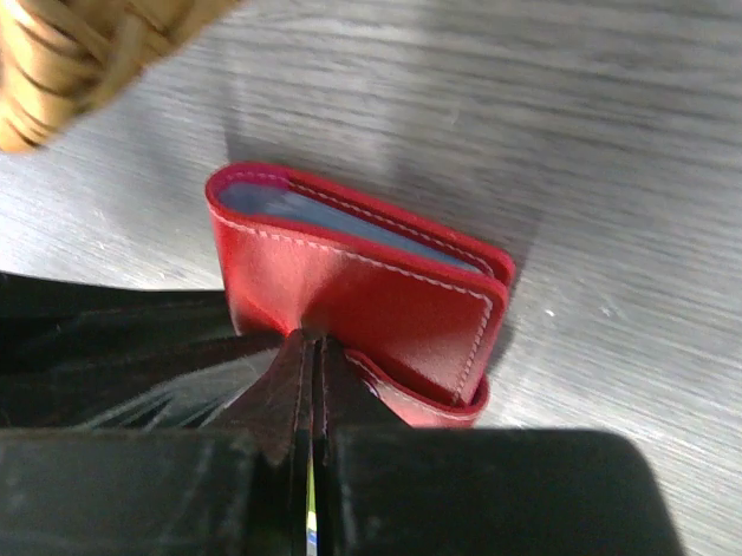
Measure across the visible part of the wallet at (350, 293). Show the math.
Physical span ≈ 7.0 cm
Edges: (216, 238), (490, 351)
Apparent span = √((490 − 216)² + (351 − 238)²) = 296 px
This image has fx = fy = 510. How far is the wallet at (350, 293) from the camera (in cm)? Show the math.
Depth = focal length × physical span ÷ apparent span = 510 × 7.0 ÷ 296 = 12.1 cm
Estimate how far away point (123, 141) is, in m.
0.15
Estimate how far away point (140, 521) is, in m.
0.03
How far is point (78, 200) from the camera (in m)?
0.19
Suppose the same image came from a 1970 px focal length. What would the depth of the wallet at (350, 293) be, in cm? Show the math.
Depth = focal length × physical span ÷ apparent span = 1970 × 7.0 ÷ 296 = 46.6 cm
